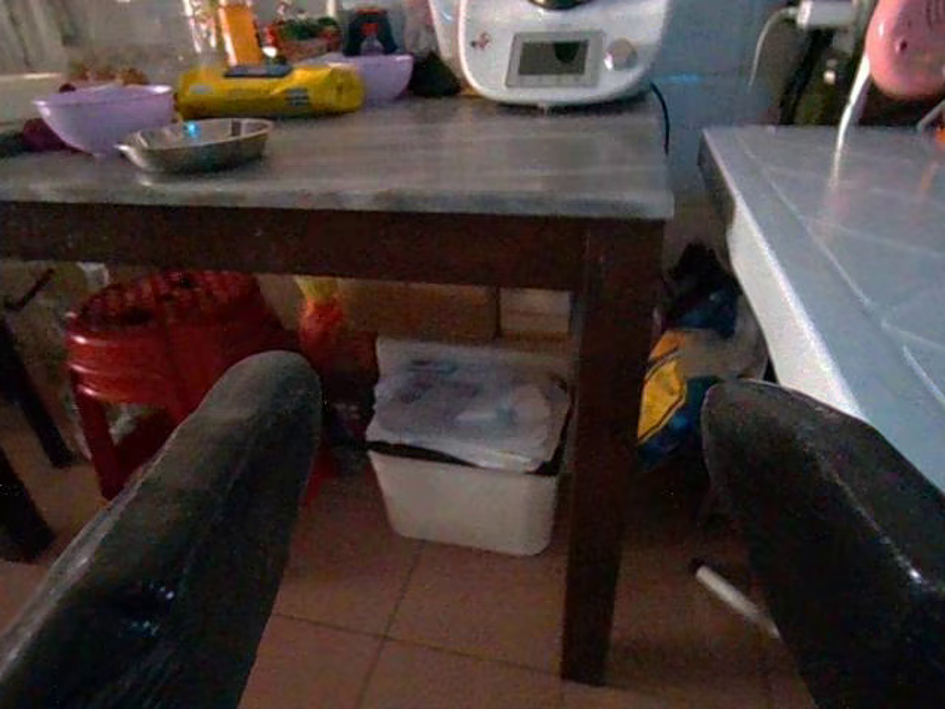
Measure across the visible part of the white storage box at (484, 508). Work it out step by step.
Actual span ≈ 29.2 cm
Opposite edges: (385, 495), (553, 517)
Span in pixels = √((553 - 385)² + (517 - 495)²) = 169 px
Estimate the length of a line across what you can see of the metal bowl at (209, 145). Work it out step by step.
Actual span ≈ 13.9 cm
Opposite edges: (123, 152), (266, 141)
Span in pixels = √((266 - 123)² + (152 - 141)²) = 143 px
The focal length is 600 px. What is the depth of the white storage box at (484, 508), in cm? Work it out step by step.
Distance = focal length × actual span / span in pixels = 600 × 29.2 / 169 = 103.7 cm
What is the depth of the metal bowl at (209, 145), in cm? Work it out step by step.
Distance = focal length × actual span / span in pixels = 600 × 13.9 / 143 = 58.3 cm
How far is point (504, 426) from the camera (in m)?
0.946
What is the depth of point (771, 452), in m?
0.083
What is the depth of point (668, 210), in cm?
46.5
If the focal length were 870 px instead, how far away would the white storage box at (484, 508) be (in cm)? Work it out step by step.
Distance = focal length × actual span / span in pixels = 870 × 29.2 / 169 = 150.3 cm
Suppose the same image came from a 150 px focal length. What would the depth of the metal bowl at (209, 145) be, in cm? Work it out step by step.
Distance = focal length × actual span / span in pixels = 150 × 13.9 / 143 = 14.6 cm
